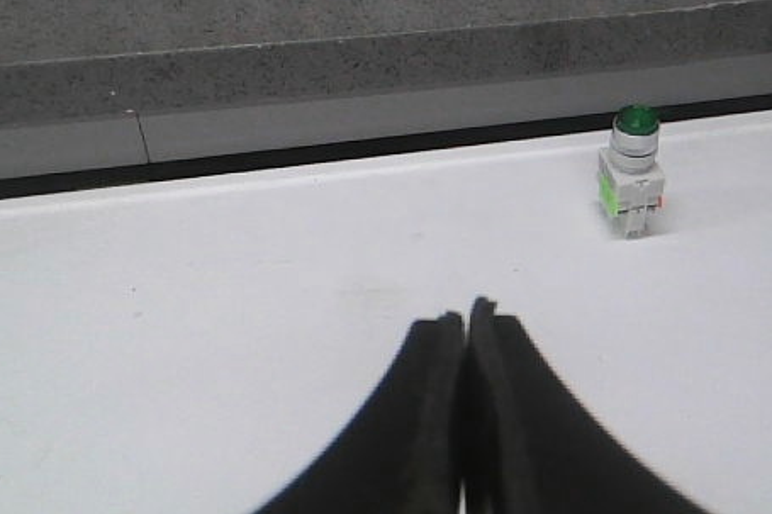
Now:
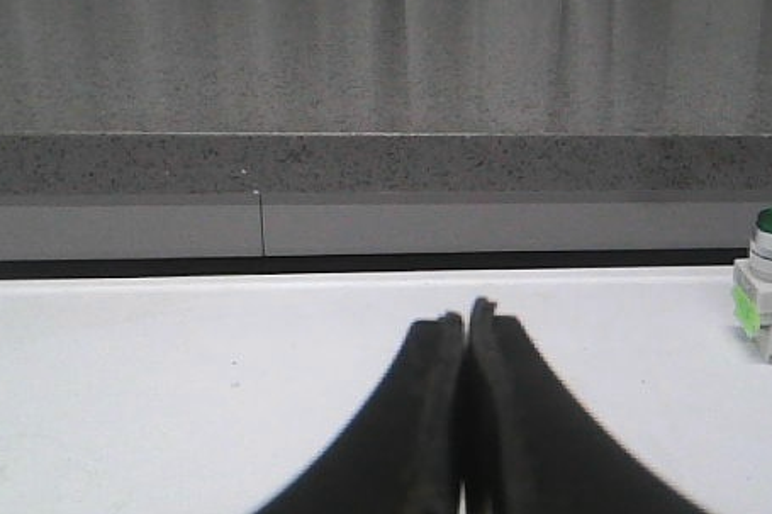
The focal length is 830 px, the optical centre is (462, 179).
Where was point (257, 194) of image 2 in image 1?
[130, 112]
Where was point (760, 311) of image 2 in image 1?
[619, 199]
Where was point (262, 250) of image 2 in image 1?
[144, 158]
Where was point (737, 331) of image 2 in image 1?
[599, 208]
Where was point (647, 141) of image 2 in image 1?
[518, 30]
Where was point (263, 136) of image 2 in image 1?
[127, 58]
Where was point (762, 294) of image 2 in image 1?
[620, 186]
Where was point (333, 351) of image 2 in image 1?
[229, 267]
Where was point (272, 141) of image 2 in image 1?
[137, 62]
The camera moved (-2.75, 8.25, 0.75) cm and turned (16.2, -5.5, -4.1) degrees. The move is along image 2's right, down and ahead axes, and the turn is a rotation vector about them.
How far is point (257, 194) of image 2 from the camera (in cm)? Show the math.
In image 1: (130, 112)
Lens distortion: small
With the camera's turn undone = (130, 112) rotated by (-16.2, 5.5, 4.1) degrees = (213, 327)
Disparity in y = 327 − 194 = 133 px
Pixels from centre = 327 − 179 = 148 px
Depth = (focal length × move down − pixels from centre × move ahead) ÷ disparity = (830 × 8.25 − 148 × 0.75) ÷ 133 = (6847.5 − 111) ÷ 133 = 6736.5 ÷ 133 = 50.7 cm
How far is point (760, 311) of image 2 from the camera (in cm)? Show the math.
In image 1: (619, 199)
Lens distortion: small
With the camera's turn undone = (619, 199) rotated by (-16.2, 5.5, 4.1) degrees = (703, 461)
Disparity in y = 461 − 311 = 150 px
Pixels from centre = 461 − 179 = 282 px
Depth = (focal length × move down − pixels from centre × move ahead) ÷ disparity = (830 × 8.25 − 282 × 0.75) ÷ 150 = (6847.5 − 211.5) ÷ 150 = 6636 ÷ 150 = 44.2 cm
